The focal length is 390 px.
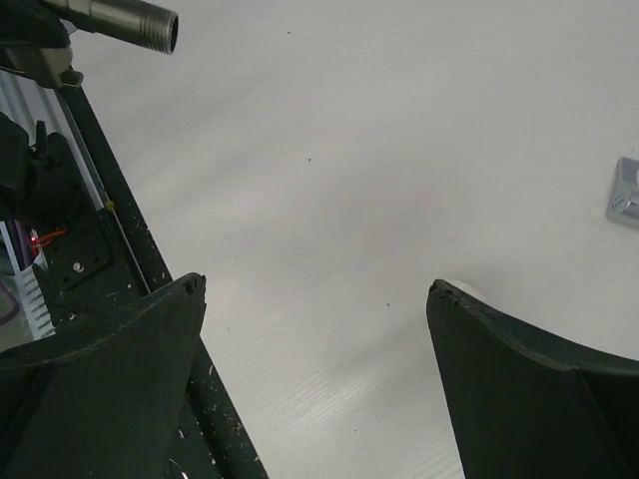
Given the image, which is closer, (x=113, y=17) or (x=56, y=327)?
(x=113, y=17)

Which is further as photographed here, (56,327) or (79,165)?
(79,165)

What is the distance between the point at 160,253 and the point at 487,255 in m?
0.332

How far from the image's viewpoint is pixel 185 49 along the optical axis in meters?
0.488

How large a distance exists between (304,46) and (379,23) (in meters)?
0.091

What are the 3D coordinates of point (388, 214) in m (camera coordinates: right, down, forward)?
(0.066, -0.024, 0.382)

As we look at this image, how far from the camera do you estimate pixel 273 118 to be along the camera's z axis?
43.6 centimetres

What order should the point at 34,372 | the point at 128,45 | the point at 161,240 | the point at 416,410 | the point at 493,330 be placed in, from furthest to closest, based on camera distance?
the point at 128,45 > the point at 161,240 > the point at 416,410 > the point at 493,330 > the point at 34,372

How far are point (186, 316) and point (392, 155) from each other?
0.314 metres

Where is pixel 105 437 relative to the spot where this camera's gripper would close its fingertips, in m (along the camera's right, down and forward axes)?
(-0.043, 0.024, -0.067)

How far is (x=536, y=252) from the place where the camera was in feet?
1.142

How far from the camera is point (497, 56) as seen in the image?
407 millimetres

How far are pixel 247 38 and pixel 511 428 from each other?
19.74 inches

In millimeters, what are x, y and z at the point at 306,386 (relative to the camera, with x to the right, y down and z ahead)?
(-14, 134, 354)

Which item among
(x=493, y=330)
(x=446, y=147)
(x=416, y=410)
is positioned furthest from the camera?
(x=446, y=147)

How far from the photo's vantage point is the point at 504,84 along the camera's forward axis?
397mm

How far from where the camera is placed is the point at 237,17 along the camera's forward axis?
486 millimetres

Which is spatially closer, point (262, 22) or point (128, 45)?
point (262, 22)

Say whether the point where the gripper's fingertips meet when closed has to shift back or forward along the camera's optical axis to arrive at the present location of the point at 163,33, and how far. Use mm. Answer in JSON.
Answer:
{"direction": "forward", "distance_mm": 28}

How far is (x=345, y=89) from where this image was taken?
0.429 meters

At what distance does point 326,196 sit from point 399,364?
176mm

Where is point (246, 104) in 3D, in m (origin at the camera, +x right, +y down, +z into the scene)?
(-0.086, -0.155, 0.448)

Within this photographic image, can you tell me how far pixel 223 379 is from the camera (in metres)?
0.369

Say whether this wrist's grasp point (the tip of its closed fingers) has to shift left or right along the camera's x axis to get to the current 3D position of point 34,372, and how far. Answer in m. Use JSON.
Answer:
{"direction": "left", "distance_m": 0.043}

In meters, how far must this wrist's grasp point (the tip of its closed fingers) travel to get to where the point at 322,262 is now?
0.232

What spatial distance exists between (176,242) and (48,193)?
14.0cm

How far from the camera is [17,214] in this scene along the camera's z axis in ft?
1.244
